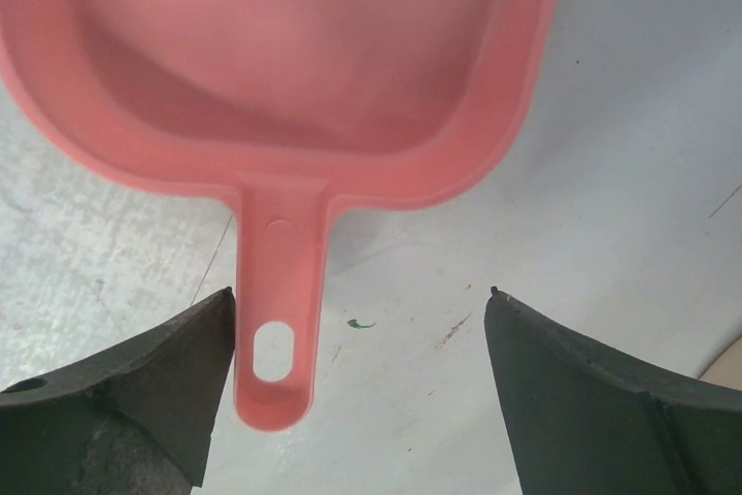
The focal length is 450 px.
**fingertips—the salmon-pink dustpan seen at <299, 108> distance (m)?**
About 0.066 meters.

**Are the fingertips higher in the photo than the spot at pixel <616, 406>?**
Yes.

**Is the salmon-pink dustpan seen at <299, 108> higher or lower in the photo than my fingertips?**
Higher.

